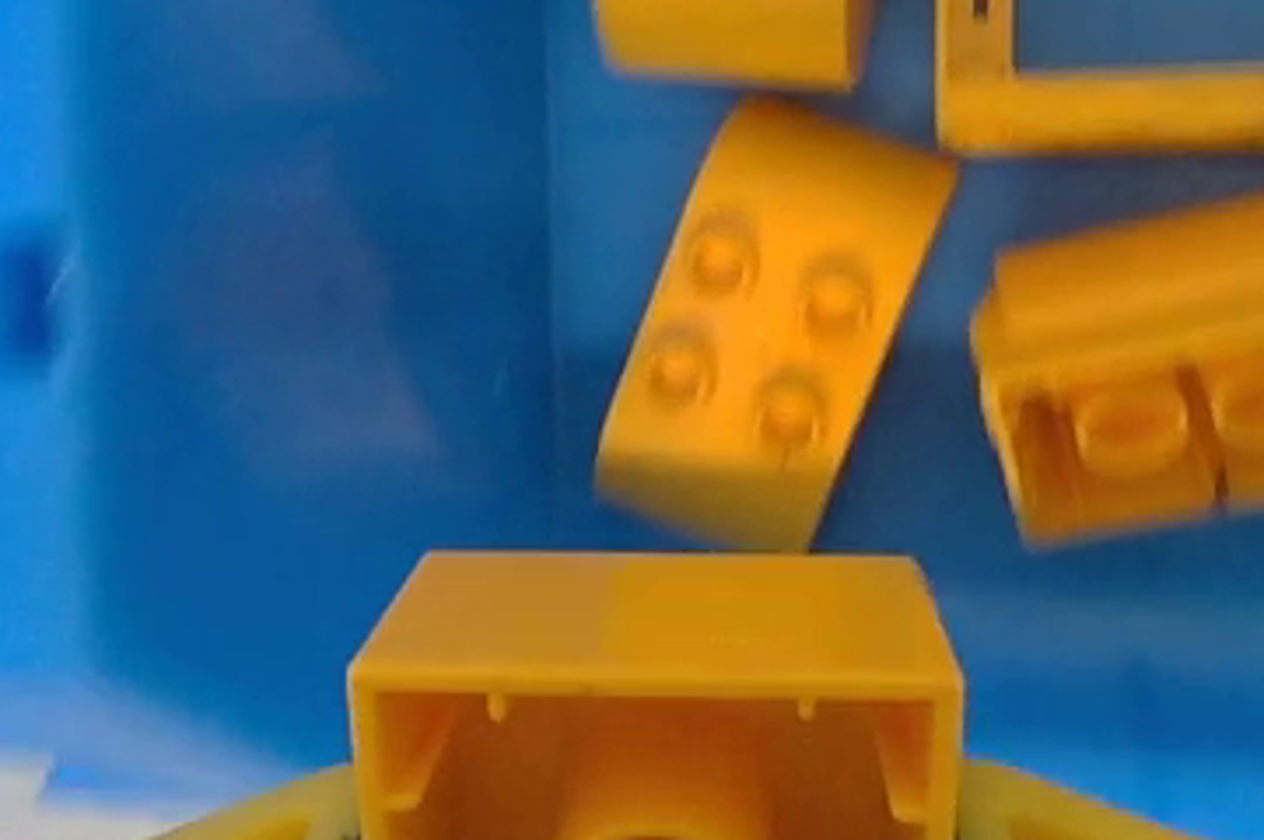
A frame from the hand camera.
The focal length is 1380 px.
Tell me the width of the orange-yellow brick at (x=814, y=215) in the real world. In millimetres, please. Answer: roughly 31 millimetres
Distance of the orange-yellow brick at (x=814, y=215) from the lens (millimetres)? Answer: roughly 181 millimetres
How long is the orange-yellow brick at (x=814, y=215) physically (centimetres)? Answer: roughly 5.9 centimetres
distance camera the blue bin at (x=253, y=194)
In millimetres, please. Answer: roughly 129 millimetres
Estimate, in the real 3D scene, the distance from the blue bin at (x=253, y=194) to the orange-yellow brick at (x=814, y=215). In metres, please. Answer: roughly 0.079 metres
